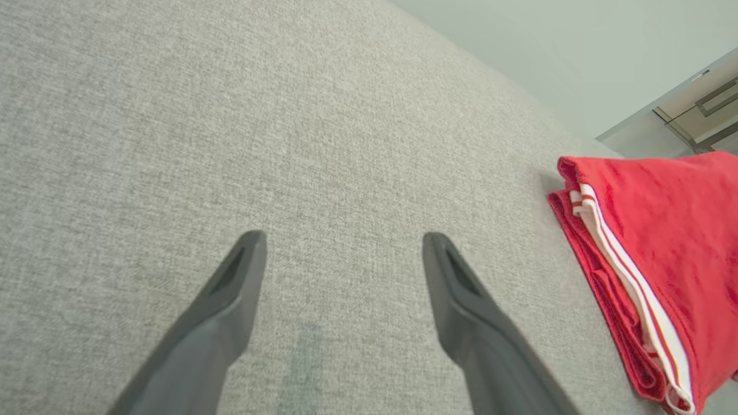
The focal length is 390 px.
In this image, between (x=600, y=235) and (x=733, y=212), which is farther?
(x=733, y=212)

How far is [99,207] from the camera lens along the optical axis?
0.370ft

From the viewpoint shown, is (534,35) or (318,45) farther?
(534,35)

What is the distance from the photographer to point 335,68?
8.69 inches

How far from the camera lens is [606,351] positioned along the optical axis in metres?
0.249

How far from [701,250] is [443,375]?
238 mm

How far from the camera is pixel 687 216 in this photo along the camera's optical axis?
294 millimetres

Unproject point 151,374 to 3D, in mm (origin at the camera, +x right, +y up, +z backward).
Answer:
(-36, -28, -60)

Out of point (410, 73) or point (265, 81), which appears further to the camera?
point (410, 73)

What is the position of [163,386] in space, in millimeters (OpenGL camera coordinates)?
(-34, -29, -59)

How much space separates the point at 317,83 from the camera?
20.3cm

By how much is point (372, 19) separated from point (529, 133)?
0.543 feet

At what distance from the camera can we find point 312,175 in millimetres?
169

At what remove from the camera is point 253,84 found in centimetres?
17.5

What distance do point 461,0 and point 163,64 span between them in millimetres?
644

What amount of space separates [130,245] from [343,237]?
8.0 cm

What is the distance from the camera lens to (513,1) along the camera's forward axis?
681mm

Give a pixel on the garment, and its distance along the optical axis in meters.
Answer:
(689, 243), 0.286 meters
